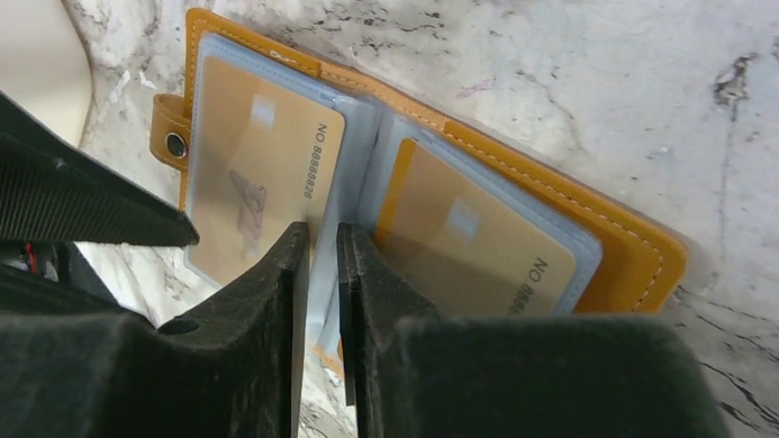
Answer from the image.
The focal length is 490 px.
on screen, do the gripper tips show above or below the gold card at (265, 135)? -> In the image, the gripper tips are below the gold card at (265, 135).
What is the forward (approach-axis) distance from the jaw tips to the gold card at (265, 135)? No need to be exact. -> Something like 1 inch.
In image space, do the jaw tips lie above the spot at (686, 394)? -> Yes.
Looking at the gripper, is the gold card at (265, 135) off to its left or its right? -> Left, I think.
